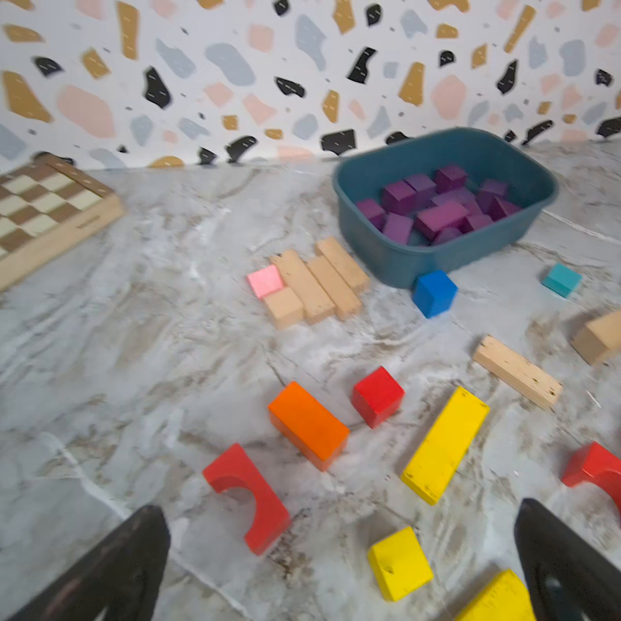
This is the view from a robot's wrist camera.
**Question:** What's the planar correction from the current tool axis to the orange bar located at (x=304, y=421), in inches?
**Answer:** 1 in left, 3 in down

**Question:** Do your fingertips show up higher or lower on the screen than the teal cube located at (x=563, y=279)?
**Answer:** lower

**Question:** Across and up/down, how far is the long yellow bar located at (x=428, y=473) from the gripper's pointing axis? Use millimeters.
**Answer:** 62 mm right, 114 mm down

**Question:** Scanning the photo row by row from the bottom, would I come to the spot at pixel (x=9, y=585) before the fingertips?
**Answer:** yes

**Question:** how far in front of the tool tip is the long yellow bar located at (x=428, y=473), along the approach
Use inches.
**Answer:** about 4 in

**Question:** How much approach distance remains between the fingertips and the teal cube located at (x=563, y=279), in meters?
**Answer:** about 0.29 m

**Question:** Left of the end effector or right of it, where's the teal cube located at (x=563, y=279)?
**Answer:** right

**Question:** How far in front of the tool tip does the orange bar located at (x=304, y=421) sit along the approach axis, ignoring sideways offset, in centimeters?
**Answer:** about 13 cm

